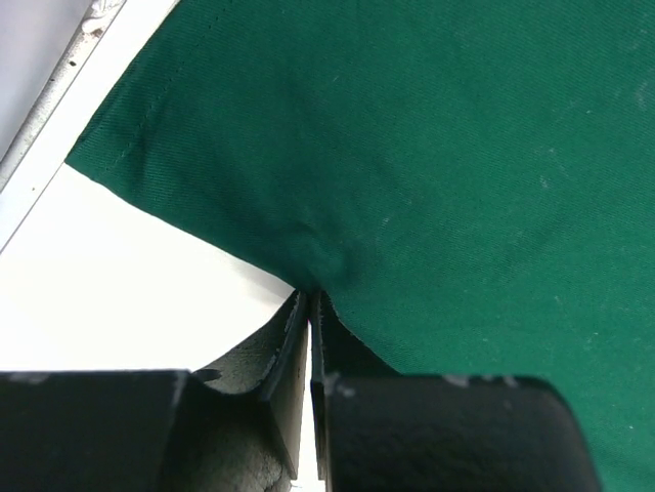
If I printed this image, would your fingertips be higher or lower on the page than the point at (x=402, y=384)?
higher
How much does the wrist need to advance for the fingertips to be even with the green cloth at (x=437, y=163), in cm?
approximately 3.4 centimetres
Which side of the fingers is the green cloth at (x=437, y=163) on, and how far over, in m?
right 0.044 metres
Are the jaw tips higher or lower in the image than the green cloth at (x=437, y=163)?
lower
